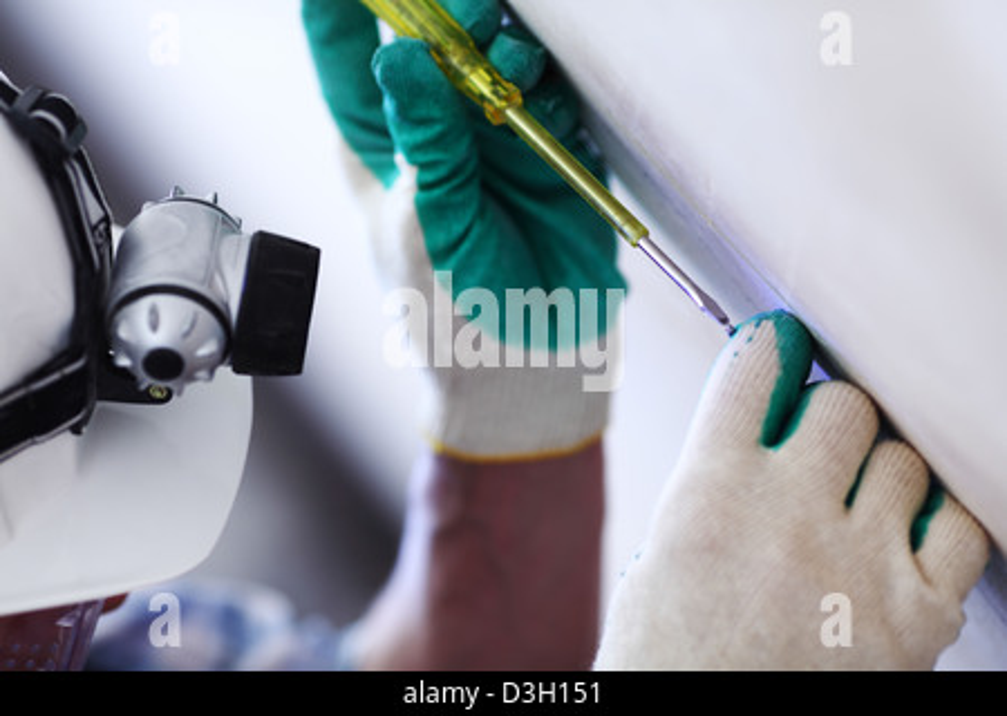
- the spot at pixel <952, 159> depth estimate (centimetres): 45.7
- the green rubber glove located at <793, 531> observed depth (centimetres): 49.7
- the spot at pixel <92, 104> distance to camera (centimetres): 66.6
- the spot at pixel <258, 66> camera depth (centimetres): 69.1
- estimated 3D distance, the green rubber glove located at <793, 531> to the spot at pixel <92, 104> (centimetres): 34.9
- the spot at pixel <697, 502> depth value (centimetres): 50.1
